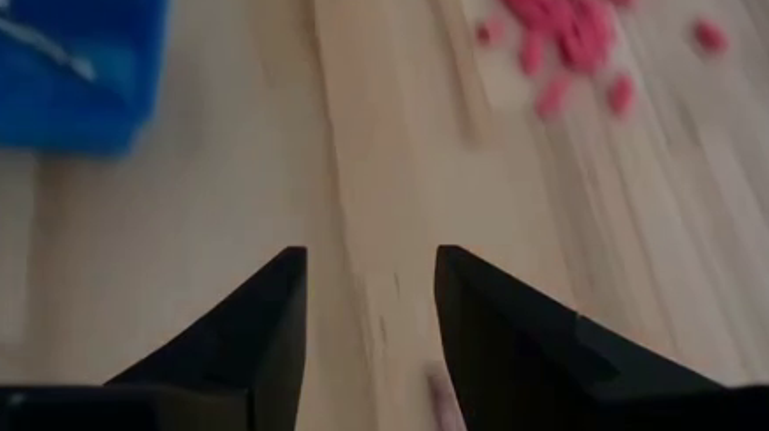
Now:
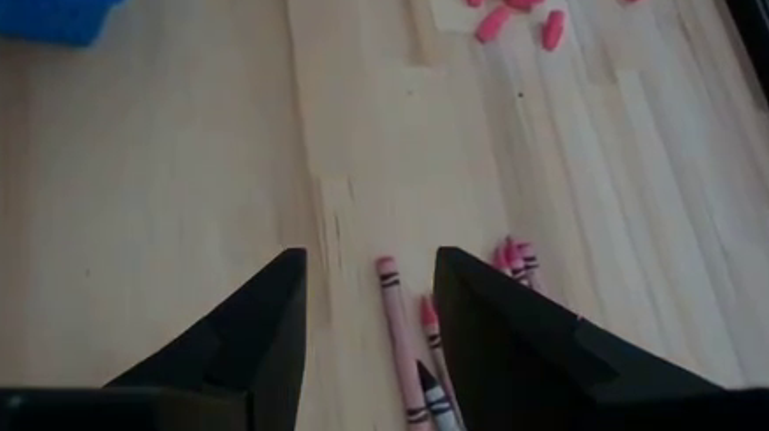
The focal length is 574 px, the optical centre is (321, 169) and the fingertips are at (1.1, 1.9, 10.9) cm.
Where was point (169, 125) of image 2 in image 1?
[204, 227]
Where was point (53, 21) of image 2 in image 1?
[85, 139]
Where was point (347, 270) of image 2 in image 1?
[395, 380]
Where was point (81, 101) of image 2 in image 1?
[117, 207]
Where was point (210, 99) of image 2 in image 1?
[246, 196]
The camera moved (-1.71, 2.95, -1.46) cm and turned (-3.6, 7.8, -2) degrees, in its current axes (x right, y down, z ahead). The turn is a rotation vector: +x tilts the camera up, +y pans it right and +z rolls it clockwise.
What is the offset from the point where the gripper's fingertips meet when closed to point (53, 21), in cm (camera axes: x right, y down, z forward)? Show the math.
Match in image 1: (85, 139)
Lens distortion: small
Corrected for the turn = (85, 139) rotated by (3.6, -7.8, 2) degrees = (-12, 89)
Parallax in y = 89 − 21 = 68 px
Pixels from centre = 89 − 169 = -80 px
Depth = (focal length × move down − pixels from centre × move ahead) ÷ parallax = (574 × 2.95 − (-80) × (-1.46)) ÷ 68 = (1693.3 − 116.8) ÷ 68 = 1576.5 ÷ 68 = 23.2 cm
Right of the camera = (x − centre x) × depth ÷ focal length = (53 − 321) × 23.2 ÷ 574 = -10.8 cm
Down from the camera = (y − centre y) × depth ÷ focal length = (21 − 169) × 23.2 ÷ 574 = -6.0 cm
From the fingertips = (right, down, depth) − fingertips = (-10.8, -6.0, 23.2) − (1.1, 1.9, 10.9) = (-11.9, -7.9, 12.3) cm
Is that point where the fingertips would close? no
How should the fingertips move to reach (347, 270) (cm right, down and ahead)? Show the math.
Match in image 1: (395, 380)
Lens distortion: small
Corrected for the turn = (395, 380) rotated by (3.6, -7.8, 2) degrees = (309, 340)
Parallax in y = 340 − 270 = 70 px
Pixels from centre = 340 − 169 = 171 px
Depth = (focal length × move down − pixels from centre × move ahead) ÷ parallax = (574 × 2.95 − 171 × (-1.46)) ÷ 70 = (1693.3 − (-249.66)) ÷ 70 = 1942.96 ÷ 70 = 27.8 cm
Right of the camera = (x − centre x) × depth ÷ focal length = (347 − 321) × 27.8 ÷ 574 = 1.3 cm
Down from the camera = (y − centre y) × depth ÷ focal length = (270 − 169) × 27.8 ÷ 574 = 4.9 cm
From the fingertips = (right, down, depth) − fingertips = (1.3, 4.9, 27.8) − (1.1, 1.9, 10.9) = (0.2, 3.0, 16.9) cm
Is that point where the fingertips would close? no
